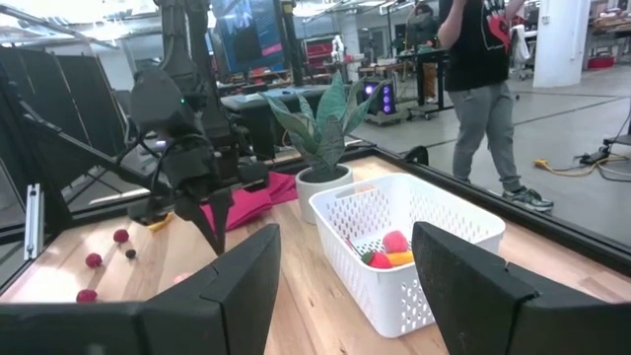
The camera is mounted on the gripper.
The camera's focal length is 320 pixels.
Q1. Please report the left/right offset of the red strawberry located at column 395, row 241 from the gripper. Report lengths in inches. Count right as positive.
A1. +3.6

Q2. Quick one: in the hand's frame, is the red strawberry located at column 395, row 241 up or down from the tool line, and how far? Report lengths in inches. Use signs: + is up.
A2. -6.4

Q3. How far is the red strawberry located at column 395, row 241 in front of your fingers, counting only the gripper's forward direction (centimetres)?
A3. 26.0

